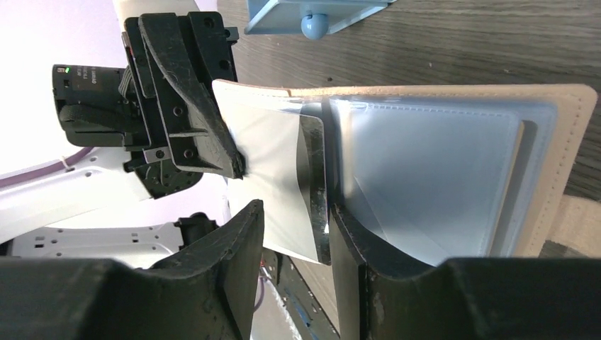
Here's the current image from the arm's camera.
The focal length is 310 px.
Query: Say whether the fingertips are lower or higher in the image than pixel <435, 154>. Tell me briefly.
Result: The fingertips are lower in the image.
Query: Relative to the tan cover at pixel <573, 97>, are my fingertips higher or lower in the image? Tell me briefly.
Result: The fingertips are lower in the image.
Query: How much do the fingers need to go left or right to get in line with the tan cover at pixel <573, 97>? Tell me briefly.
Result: 6.8cm to the right, approximately.
